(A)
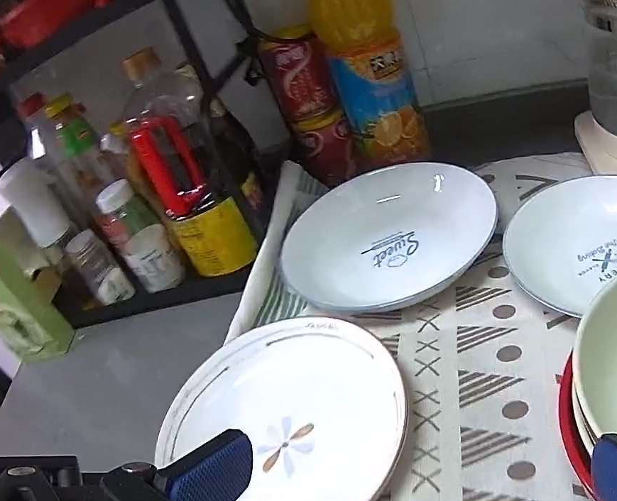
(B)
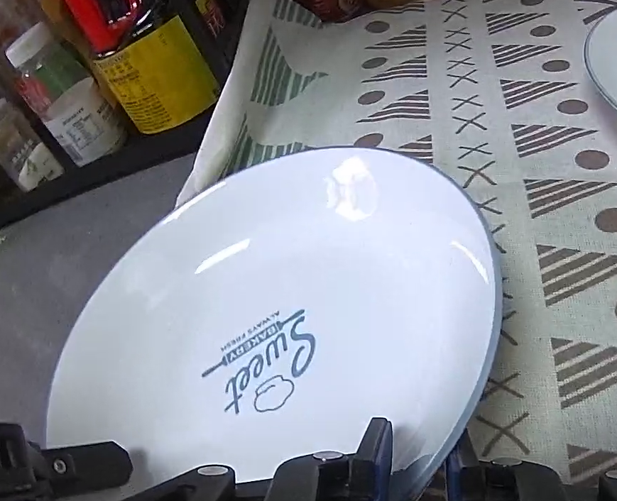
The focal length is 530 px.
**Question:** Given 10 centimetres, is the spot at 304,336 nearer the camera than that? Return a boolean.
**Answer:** false

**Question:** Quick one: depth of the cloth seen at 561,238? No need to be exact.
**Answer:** 20 centimetres

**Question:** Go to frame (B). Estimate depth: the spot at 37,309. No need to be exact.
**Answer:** 32 centimetres

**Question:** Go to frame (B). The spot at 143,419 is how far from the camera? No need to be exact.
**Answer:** 19 centimetres

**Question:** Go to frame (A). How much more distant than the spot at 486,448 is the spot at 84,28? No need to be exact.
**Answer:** 11 centimetres

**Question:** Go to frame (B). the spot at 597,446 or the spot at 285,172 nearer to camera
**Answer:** the spot at 597,446

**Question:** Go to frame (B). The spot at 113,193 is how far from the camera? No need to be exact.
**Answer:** 38 centimetres

